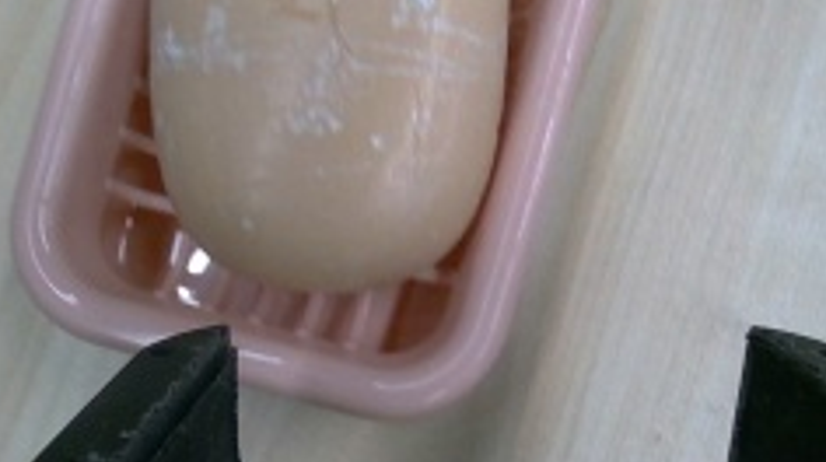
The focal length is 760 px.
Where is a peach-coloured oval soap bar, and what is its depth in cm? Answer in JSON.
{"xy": [330, 8], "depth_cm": 11.2}
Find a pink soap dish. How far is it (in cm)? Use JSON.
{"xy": [92, 267], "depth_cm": 13.2}
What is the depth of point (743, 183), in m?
0.154
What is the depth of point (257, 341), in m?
0.124
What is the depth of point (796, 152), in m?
0.154
